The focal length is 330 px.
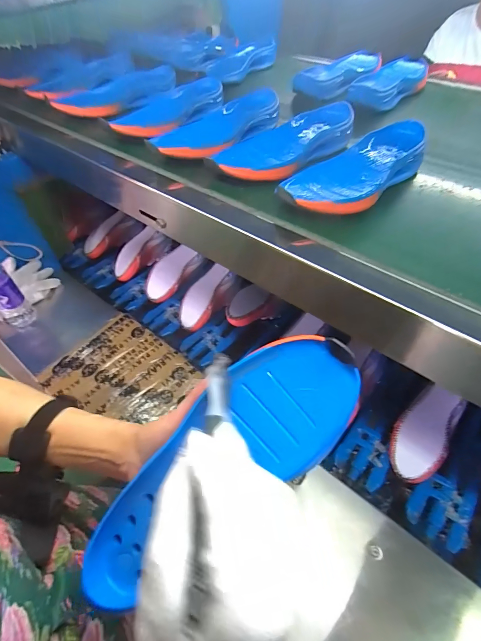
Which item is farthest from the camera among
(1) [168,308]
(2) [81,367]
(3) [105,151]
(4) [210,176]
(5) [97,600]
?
(1) [168,308]

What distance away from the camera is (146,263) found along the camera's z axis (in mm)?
971

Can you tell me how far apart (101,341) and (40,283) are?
0.842ft

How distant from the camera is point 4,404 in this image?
0.327 meters

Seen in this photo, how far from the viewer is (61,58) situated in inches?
28.88

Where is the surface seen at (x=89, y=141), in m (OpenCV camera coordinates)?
(-0.269, -0.318, 0.585)

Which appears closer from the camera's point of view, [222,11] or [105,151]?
[105,151]

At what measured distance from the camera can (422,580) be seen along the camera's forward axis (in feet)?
1.582

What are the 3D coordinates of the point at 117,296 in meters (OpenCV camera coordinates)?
(-0.337, -0.064, 0.902)

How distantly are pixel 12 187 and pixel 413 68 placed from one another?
3.083 ft

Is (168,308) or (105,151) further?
(168,308)

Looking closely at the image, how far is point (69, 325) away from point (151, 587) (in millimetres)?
815

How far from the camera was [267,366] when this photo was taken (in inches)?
10.79

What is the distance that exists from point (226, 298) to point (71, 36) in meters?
0.678

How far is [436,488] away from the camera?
58.9 cm

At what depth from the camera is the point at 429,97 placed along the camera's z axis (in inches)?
26.18

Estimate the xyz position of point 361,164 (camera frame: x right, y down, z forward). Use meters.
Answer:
(0.162, -0.210, 0.442)

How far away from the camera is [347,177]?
0.436 meters

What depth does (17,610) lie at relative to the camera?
0.198 meters

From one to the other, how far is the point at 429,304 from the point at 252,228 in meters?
0.213

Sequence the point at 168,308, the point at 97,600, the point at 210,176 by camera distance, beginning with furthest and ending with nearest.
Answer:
1. the point at 168,308
2. the point at 210,176
3. the point at 97,600

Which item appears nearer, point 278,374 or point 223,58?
point 278,374

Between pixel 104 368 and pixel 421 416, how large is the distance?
0.656 m
